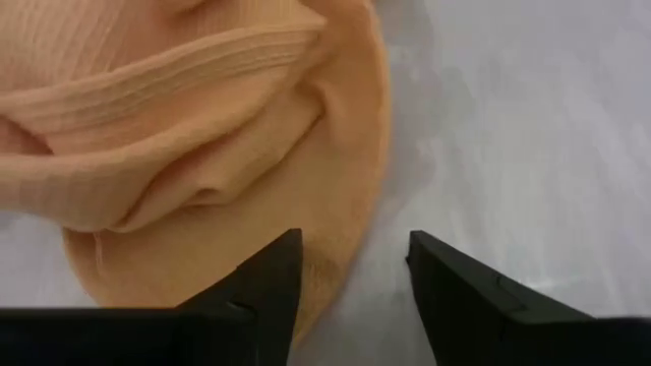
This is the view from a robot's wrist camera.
Query: Quick one: lateral offset from the jaws to the thin orange-tan cloth towel near (195, 108)?
[1] right 4.5 centimeters [2] left 4.5 centimeters
Result: 2
Query: Estimate depth: the thin orange-tan cloth towel near (195, 108).
[1] 8.7 centimeters [2] 4.9 centimeters
Result: 1
Query: wrist cam: the thin orange-tan cloth towel near (195, 108) above or below the jaws' center line, how far
[1] down 4.4 centimeters [2] up 4.4 centimeters
Result: 2
